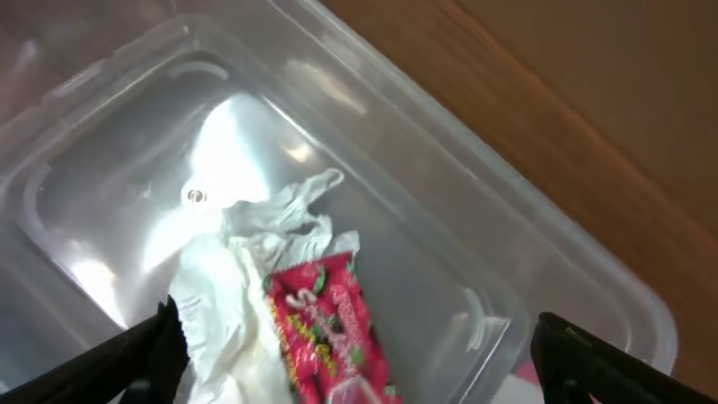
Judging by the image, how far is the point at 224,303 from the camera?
7.51 inches

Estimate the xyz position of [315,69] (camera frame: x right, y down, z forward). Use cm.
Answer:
(-2.4, -7.3, 19.8)

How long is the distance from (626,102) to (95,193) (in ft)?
1.209

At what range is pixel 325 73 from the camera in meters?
0.193

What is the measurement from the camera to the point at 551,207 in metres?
0.156

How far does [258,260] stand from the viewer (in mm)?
198

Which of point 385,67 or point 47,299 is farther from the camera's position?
point 47,299

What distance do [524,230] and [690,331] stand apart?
20.6 cm

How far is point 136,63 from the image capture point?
0.790 ft

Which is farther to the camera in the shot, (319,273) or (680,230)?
(680,230)

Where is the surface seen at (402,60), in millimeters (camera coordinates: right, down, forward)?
(33, -112, 285)

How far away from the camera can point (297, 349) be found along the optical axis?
0.183 m

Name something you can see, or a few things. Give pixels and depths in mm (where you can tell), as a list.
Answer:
- clear tub [471,213]
- red snack wrapper [331,327]: 192 mm

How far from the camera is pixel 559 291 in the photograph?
0.612ft

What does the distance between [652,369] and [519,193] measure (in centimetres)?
10.1

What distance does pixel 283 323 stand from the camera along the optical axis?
18.6 centimetres

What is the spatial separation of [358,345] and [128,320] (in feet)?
0.431

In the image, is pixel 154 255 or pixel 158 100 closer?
pixel 154 255
